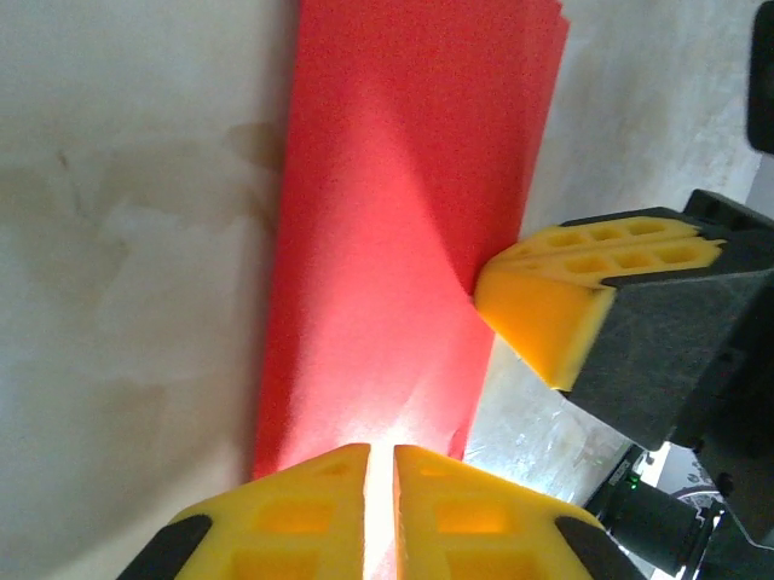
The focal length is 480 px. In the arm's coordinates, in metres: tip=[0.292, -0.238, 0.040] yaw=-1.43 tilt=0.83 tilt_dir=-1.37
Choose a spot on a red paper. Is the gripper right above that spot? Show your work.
Red paper: pixel (420, 103)
Spot straight below the gripper: (304, 414)
Error right in the image ≈ 0.036 m
Error up in the image ≈ 0.066 m
Image right, in the arm's axes = (cos(yaw), sin(yaw)) = (cos(-1.43), sin(-1.43)) = (0.140, -0.990)
Image up, in the arm's axes = (-sin(yaw), cos(yaw)) = (0.990, 0.140)
Move = error right × image right + error up × image up = 0.036 × (0.140, -0.990) + 0.066 × (0.990, 0.140) = (0.070, -0.026) m
Target = tip + move = (0.292, -0.238) + (0.070, -0.026) = (0.362, -0.264) m
Length of the move = √(0.070² + (-0.026)²) = 0.075 m
Lined up (within 0.02 m)? 0.075 ≥ 0.02, so no
